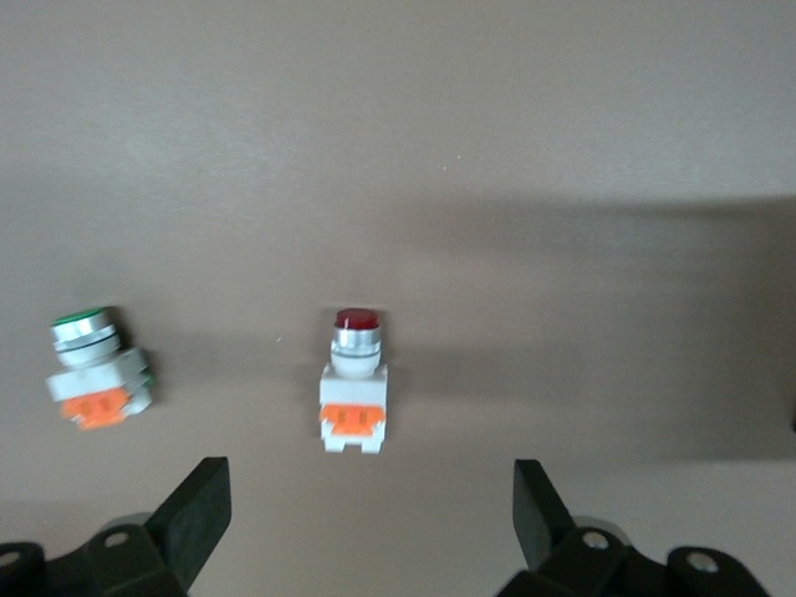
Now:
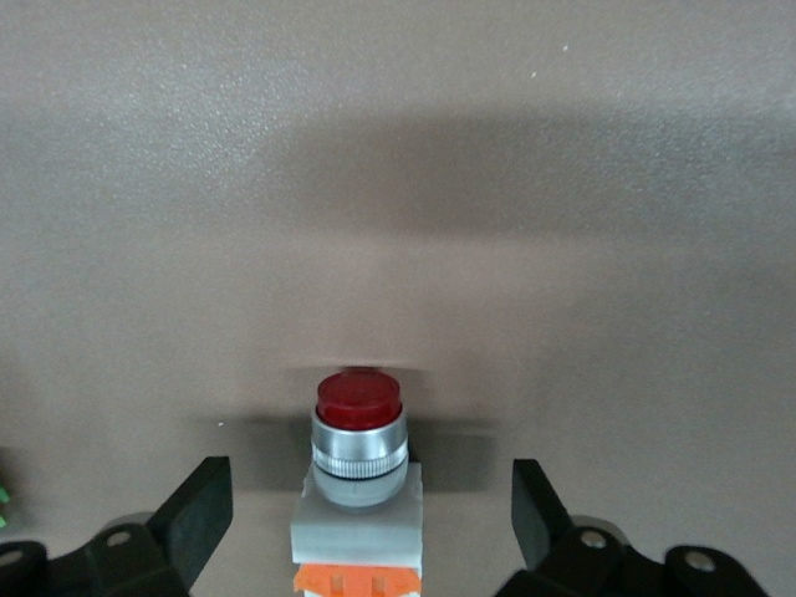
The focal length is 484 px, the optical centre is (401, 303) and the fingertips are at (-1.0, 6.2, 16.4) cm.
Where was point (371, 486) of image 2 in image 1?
[360, 361]
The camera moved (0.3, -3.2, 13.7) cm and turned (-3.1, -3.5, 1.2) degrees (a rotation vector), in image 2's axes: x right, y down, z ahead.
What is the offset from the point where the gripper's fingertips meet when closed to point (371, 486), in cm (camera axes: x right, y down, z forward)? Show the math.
Match in image 1: (360, 361)
Lens distortion: small
Corrected for the turn = (360, 361) rotated by (3.1, 3.5, -1.2) degrees = (391, 335)
Parallax in y = 335 − 486 = -151 px
Pixels from centre = 335 − 303 = 32 px
Depth = (focal length × move down − pixels from centre × move ahead) / parallax = (484 × (-3.2) − 32 × 13.7) / (-151) = (-1548.8 − 438.4) / (-151) = -1987.2 / (-151) = 13.2 cm
Right of the camera = (x − centre x) × depth / focal length = (371 − 401) × 13.2 / 484 = -0.8 cm
Down from the camera = (y − centre y) × depth / focal length = (486 − 303) × 13.2 / 484 = 5.0 cm
From the fingertips = (right, down, depth) − fingertips = (-0.8, 5.0, 13.2) − (-1.0, 6.2, 16.4) = (0.2, -1.2, -3.2) cm
Between the fingers? maybe
